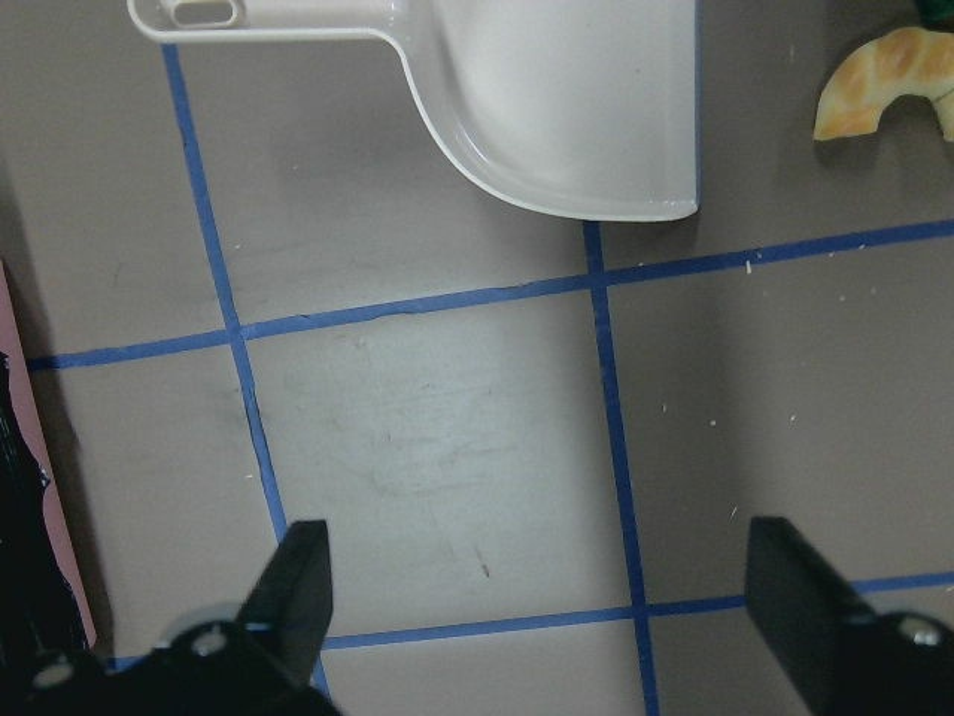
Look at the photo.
[request] Which way would a fan aimed from the croissant seen at (910, 60) at the dustpan seen at (558, 103) push the air, right or left as seen by the camera? Answer in JSON.
[reply] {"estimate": "left"}
[request] If the camera were level and pointing due north, would the croissant seen at (910, 60) be toward the west or east? Answer in JSON.
[reply] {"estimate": "east"}
